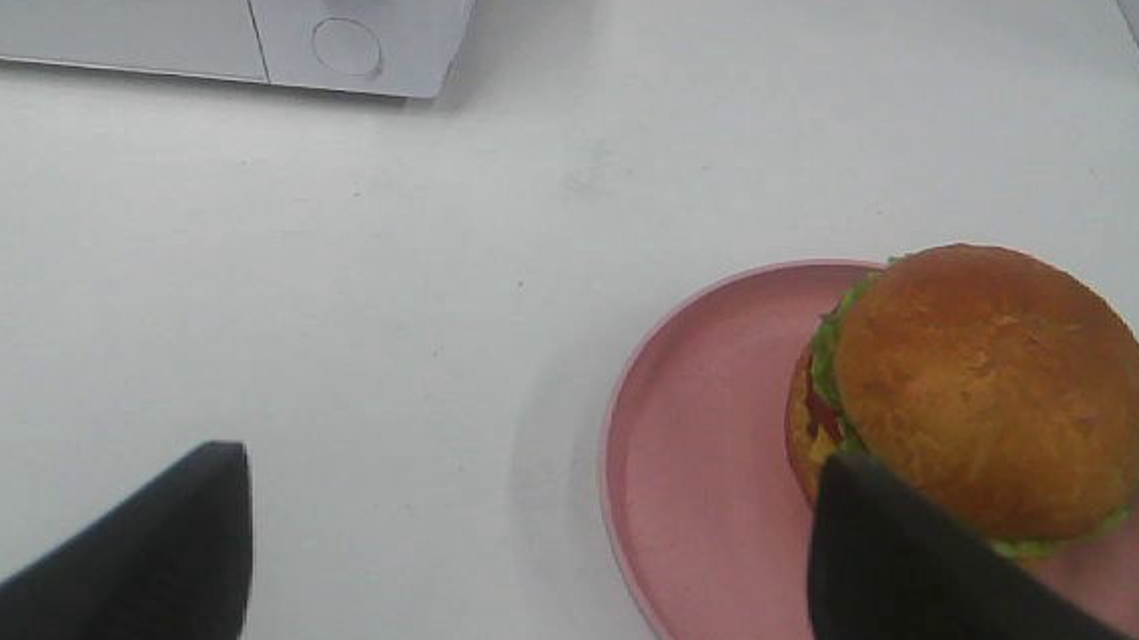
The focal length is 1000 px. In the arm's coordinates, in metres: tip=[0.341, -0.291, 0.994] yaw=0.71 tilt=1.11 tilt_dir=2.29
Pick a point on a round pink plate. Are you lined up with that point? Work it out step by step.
Round pink plate: at (702, 518)
Going straight down, the gripper lands: below the picture
Offset right in the picture ≈ 0.062 m
Offset up in the picture ≈ 0.129 m
Picture right, in the arm's axes = (cos(yaw), sin(yaw)) = (cos(0.71), sin(0.71)) = (0.758, 0.652)
Picture up, in the arm's axes = (-sin(yaw), cos(yaw)) = (-0.652, 0.758)
Move = offset right × picture right + offset up × picture up = 0.062 × (0.758, 0.652) + 0.129 × (-0.652, 0.758) = (-0.037, 0.138) m
New position = tip + move = (0.341, -0.291) + (-0.037, 0.138) = (0.304, -0.153) m
Length of the move = √((-0.037)² + 0.138²) = 0.143 m
Lined up (within 0.02 m)? 0.143 ≥ 0.02, so no
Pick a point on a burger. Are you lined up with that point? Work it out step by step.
Burger: at (977, 392)
Going straight down, the gripper lands: below the picture
Offset right in the picture ≈ 0.136 m
Offset up in the picture ≈ 0.122 m
Picture right, in the arm's axes = (cos(yaw), sin(yaw)) = (cos(0.71), sin(0.71)) = (0.758, 0.652)
Picture up, in the arm's axes = (-sin(yaw), cos(yaw)) = (-0.652, 0.758)
Move = offset right × picture right + offset up × picture up = 0.136 × (0.758, 0.652) + 0.122 × (-0.652, 0.758) = (0.024, 0.181) m
New position = tip + move = (0.341, -0.291) + (0.024, 0.181) = (0.365, -0.110) m
Length of the move = √(0.024² + 0.181²) = 0.183 m
Lined up (within 0.02 m)? 0.183 ≥ 0.02, so no
